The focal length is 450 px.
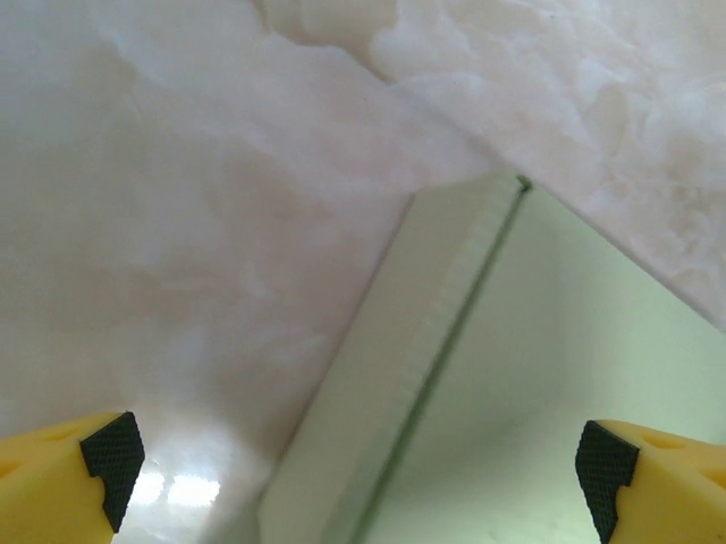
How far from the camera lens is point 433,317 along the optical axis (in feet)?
0.300

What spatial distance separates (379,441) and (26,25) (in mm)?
112

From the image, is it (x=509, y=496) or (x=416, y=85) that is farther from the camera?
(x=416, y=85)

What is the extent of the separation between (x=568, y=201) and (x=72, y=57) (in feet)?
0.488

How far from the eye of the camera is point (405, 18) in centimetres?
12.4

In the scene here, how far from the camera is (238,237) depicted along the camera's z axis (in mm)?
112

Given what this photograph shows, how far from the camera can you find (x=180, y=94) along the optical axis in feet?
0.341

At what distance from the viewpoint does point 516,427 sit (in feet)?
0.326

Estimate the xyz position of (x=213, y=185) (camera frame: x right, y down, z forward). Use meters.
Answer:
(-0.035, -0.022, 0.109)

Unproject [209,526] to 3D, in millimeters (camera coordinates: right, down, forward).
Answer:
(-38, 65, 115)

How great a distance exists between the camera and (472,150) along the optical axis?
136 millimetres

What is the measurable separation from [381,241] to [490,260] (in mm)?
41

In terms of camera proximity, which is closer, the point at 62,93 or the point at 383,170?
the point at 62,93

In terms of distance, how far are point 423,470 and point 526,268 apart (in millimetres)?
48

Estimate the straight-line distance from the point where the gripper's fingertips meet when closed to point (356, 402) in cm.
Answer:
0.8

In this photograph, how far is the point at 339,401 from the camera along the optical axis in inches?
4.26

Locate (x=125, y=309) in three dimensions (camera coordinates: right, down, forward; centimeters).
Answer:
(-5.4, 0.8, 10.3)

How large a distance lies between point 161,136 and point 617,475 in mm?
118

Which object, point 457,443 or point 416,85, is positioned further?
point 416,85

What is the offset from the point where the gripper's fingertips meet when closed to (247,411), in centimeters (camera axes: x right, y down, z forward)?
(-2.9, 0.1, 2.3)

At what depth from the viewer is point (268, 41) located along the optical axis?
4.35 inches

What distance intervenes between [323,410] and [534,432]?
0.051m

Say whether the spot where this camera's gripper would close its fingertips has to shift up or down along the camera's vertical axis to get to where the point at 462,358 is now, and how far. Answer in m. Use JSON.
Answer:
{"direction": "up", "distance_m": 0.017}

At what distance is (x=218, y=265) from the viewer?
4.36 inches

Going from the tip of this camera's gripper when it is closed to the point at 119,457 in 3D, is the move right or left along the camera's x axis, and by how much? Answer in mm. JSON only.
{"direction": "left", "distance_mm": 47}
